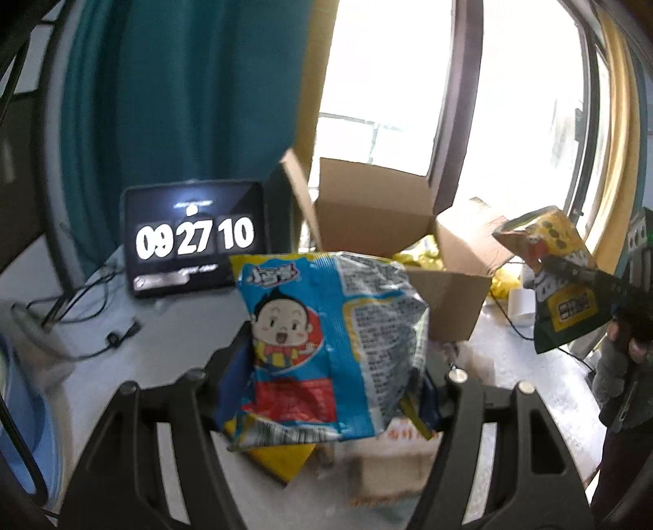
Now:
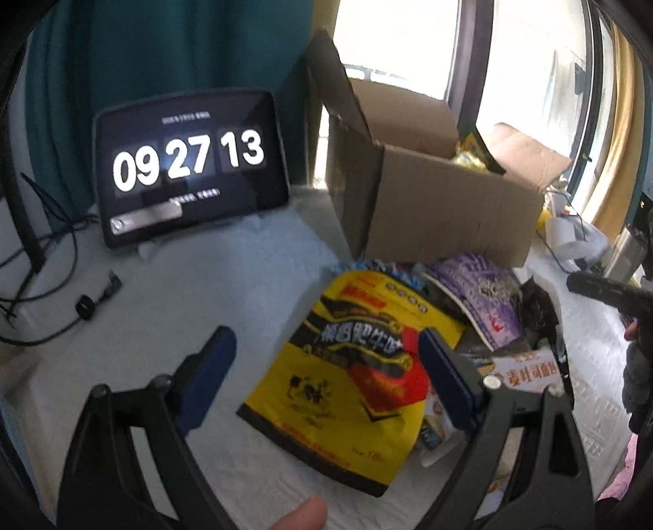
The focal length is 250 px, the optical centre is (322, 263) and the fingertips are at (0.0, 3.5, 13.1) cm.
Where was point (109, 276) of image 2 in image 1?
[132, 320]
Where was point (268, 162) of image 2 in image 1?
[255, 243]
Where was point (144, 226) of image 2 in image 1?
[158, 287]
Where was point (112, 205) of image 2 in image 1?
[135, 267]
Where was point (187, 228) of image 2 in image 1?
[192, 292]
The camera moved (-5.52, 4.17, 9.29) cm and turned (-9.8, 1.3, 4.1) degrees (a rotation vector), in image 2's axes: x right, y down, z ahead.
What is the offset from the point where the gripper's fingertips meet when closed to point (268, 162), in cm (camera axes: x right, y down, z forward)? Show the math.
In image 1: (255, 243)
Lens distortion: too large to triangulate
Depth ≈ 30.3 cm
Right of the camera ≈ -7.2 cm
Down from the camera ≈ -13.3 cm
From the fingertips = (right, down, depth) − fingertips = (-7.2, -13.3, 30.3) − (0.0, 3.5, 13.1) = (-7.2, -16.8, 17.2) cm
Between the fingers? no
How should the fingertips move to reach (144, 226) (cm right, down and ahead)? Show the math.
In image 1: (158, 287)
Lens distortion: too large to triangulate
Depth ≈ 23.0 cm
Right of the camera ≈ -20.5 cm
Down from the camera ≈ -4.3 cm
From the fingertips = (right, down, depth) − fingertips = (-20.5, -4.3, 23.0) − (0.0, 3.5, 13.1) = (-20.5, -7.8, 9.9) cm
Between the fingers? no
